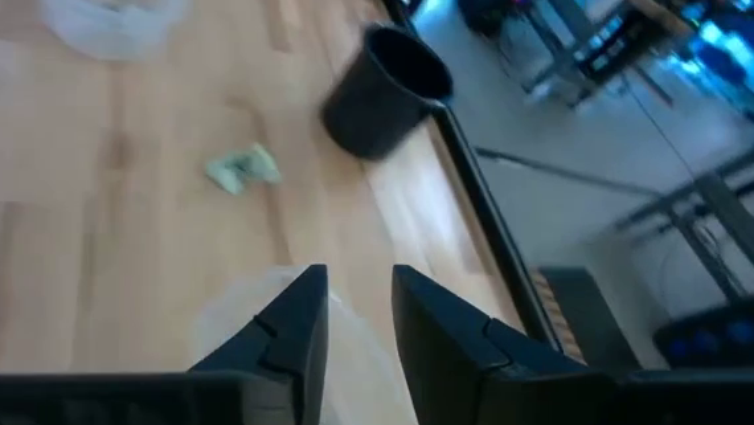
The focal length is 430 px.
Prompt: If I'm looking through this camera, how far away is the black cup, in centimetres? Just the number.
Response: 35.9

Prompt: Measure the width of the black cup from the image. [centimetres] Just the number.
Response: 7.6

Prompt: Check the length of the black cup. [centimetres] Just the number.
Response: 12.5

